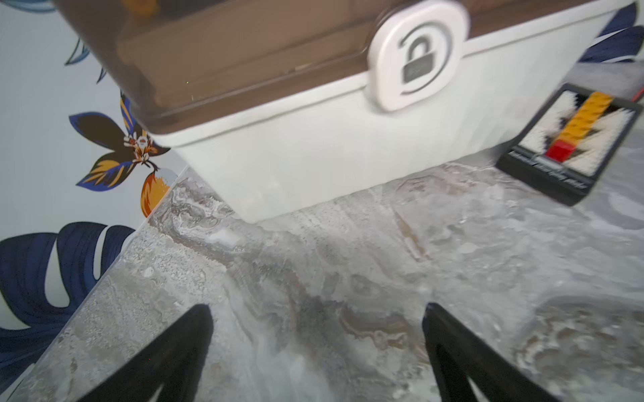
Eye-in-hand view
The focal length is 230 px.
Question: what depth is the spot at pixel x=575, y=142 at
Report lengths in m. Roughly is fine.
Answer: 0.21

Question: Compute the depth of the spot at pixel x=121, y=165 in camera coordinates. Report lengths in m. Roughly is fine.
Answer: 0.27

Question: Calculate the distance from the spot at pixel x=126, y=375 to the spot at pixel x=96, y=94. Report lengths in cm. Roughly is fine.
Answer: 30

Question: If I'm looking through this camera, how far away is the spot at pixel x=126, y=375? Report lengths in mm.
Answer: 61

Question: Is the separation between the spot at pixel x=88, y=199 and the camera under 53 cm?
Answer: yep

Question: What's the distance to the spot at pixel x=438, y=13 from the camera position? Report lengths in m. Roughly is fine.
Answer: 0.10

